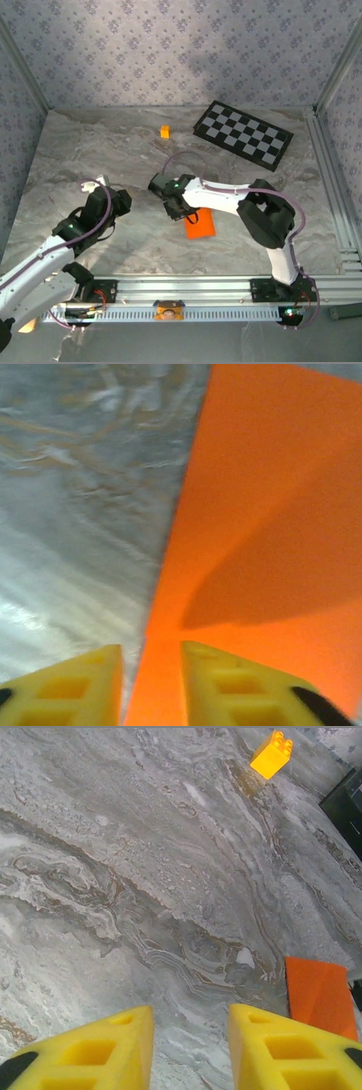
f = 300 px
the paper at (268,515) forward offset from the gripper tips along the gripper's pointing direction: 1 inch
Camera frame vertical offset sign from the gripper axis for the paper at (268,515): up
